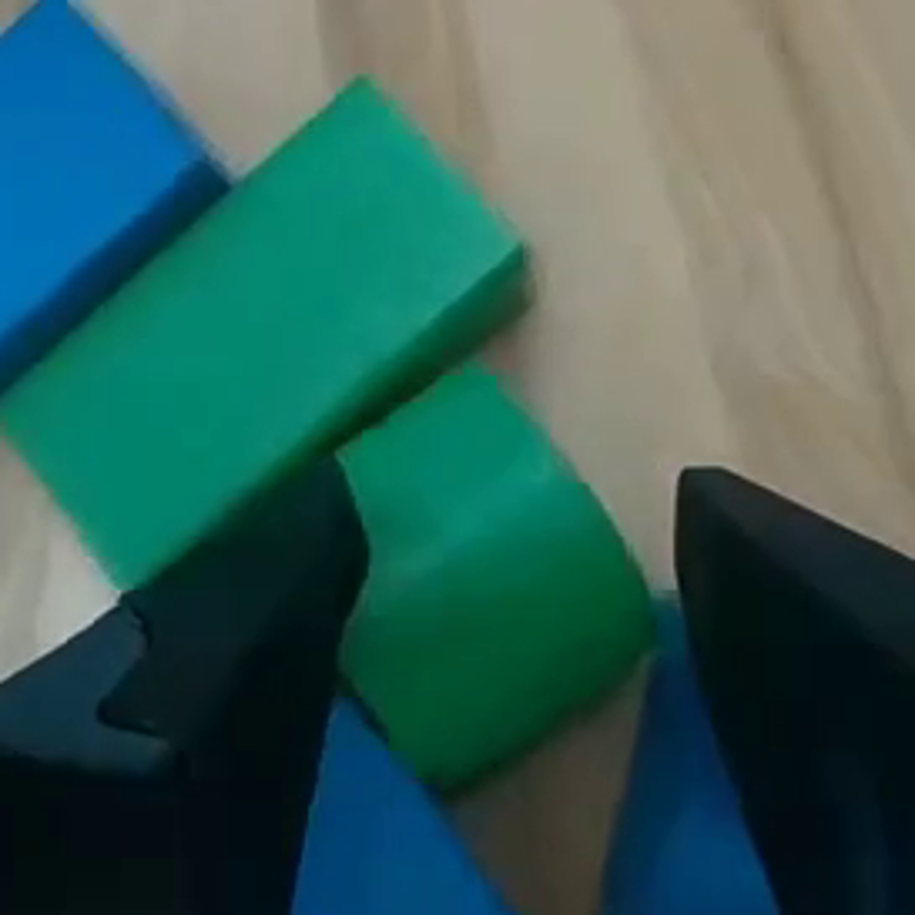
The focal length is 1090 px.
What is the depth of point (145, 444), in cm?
11.9
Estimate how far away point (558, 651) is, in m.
0.110
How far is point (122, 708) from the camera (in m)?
0.062
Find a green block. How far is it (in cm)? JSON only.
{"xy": [340, 279], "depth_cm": 11.9}
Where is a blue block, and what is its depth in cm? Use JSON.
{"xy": [41, 179], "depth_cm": 11.7}
